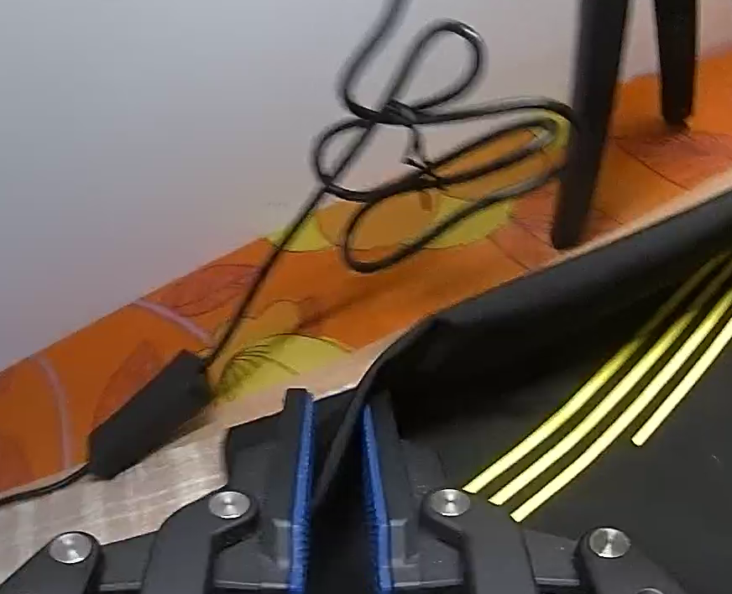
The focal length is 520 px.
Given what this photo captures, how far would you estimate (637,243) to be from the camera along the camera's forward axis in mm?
123

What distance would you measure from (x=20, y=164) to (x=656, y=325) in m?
0.26

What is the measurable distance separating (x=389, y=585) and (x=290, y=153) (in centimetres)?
19.7

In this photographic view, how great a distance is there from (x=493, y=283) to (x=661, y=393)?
0.08 m

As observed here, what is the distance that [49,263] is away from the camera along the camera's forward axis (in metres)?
0.23

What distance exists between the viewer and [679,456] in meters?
0.12

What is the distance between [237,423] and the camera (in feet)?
0.60

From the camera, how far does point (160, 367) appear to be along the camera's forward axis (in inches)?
8.52

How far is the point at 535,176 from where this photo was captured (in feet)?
0.69

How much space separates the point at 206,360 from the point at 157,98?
0.11 m

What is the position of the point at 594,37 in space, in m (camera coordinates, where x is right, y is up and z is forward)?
(0.070, 0.076, 0.129)

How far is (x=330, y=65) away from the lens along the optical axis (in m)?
0.20

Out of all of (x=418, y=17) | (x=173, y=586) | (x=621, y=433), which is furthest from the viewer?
(x=418, y=17)

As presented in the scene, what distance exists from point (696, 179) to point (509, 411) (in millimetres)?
131

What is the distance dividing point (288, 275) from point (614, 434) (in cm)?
14.8

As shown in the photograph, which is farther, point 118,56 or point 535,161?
point 535,161

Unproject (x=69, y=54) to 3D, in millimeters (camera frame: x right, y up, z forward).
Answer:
(-115, 95, 161)

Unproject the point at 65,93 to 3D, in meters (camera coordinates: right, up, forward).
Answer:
(-0.122, 0.082, 0.171)

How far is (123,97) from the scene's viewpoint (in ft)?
0.60

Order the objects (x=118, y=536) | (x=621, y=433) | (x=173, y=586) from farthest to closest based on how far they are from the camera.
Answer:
(x=118, y=536) > (x=621, y=433) > (x=173, y=586)

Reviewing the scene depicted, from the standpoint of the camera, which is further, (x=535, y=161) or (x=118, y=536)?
(x=535, y=161)

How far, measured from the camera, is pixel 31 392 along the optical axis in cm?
23.7
